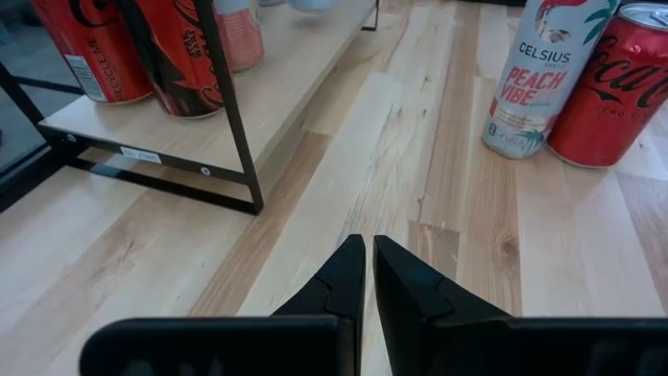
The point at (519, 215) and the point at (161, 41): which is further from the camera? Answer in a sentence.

It's the point at (519, 215).

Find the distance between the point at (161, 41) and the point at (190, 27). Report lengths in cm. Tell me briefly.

2.3 centimetres or so.

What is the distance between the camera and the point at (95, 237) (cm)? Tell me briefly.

Depth: 26.0 centimetres.

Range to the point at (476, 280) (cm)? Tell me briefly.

Roughly 23.3 centimetres.

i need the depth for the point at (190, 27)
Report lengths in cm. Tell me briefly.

Depth: 23.3 centimetres.

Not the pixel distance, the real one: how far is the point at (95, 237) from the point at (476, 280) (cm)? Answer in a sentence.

I'd say 28.7 centimetres.

